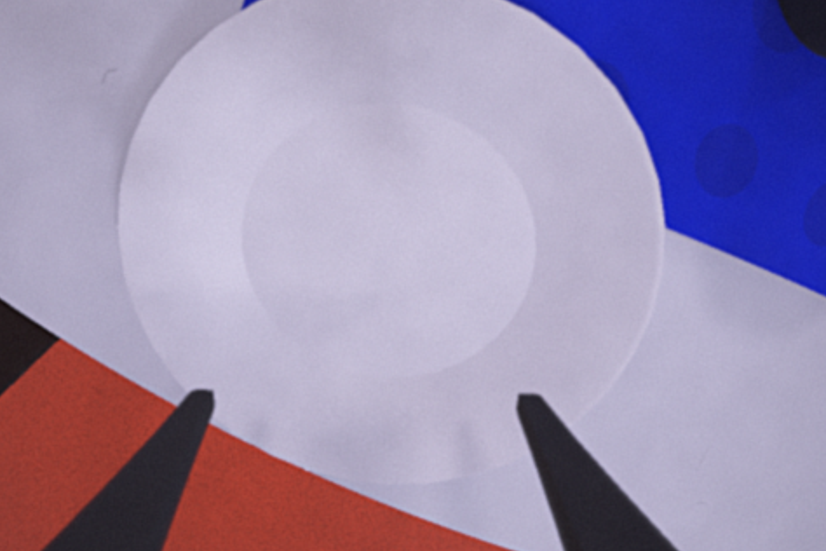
does the gripper's pointing line pass within 0.03 metres of the spot at column 464, row 86 -> no
For alignment with the plate at column 391, row 227, what lateral step should the arm take in meters? -> right 0.007
Which way and how far, horizontally and vertically, to line the fingers up with the spot at column 525, row 511 in meters? -> right 0.069 / down 0.118
